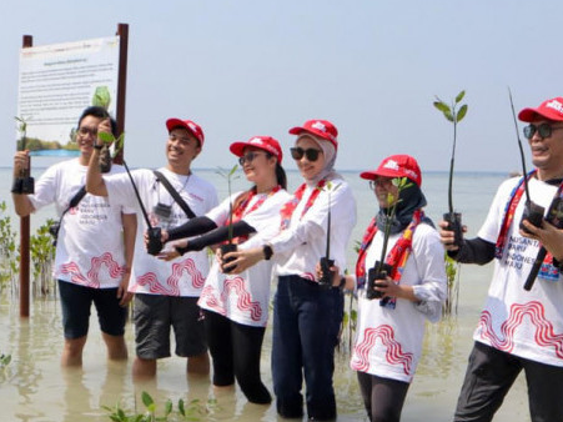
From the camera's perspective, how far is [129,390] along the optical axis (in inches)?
229

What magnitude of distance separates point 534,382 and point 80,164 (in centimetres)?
360

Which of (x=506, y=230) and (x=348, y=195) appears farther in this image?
(x=348, y=195)

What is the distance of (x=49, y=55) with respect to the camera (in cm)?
780

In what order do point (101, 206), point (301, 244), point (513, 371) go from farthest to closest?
point (101, 206) > point (301, 244) > point (513, 371)

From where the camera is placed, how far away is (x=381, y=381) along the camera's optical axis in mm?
4074

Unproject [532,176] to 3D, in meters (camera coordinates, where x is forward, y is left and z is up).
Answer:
(3.87, -1.16, 0.16)

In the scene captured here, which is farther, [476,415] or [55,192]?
[55,192]

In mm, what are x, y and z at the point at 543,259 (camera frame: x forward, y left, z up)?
(3551, -1112, -204)

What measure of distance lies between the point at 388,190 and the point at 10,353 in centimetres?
393

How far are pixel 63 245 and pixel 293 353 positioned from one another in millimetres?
1951

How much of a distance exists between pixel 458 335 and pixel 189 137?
12.0 ft

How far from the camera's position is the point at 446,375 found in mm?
6421

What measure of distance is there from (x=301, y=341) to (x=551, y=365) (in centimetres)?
157

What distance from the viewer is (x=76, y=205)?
5850mm

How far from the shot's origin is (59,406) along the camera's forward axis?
5354 millimetres

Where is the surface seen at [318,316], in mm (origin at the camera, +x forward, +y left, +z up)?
(4635, -205, -576)

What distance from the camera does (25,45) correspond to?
26.9ft

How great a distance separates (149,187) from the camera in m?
5.47

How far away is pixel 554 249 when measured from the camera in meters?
3.36

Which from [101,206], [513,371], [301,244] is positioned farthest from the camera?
[101,206]

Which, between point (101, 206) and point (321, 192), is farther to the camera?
point (101, 206)

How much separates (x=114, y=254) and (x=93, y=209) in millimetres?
338
